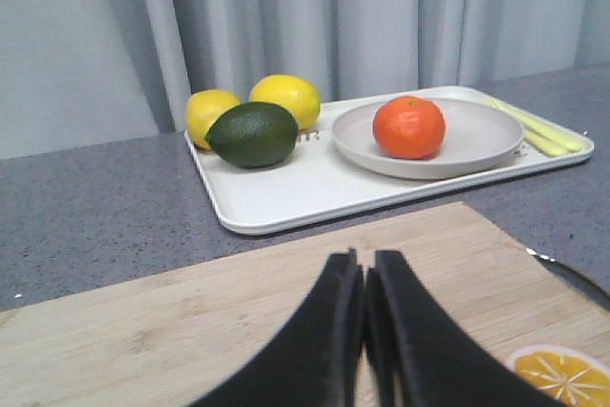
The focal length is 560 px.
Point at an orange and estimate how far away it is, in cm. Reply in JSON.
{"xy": [410, 126], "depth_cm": 52.3}
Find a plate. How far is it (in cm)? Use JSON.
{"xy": [483, 136], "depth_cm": 61.1}
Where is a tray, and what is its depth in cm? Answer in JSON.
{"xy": [316, 185], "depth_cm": 51.2}
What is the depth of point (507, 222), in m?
0.45
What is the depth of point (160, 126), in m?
0.67
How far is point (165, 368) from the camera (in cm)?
28.8
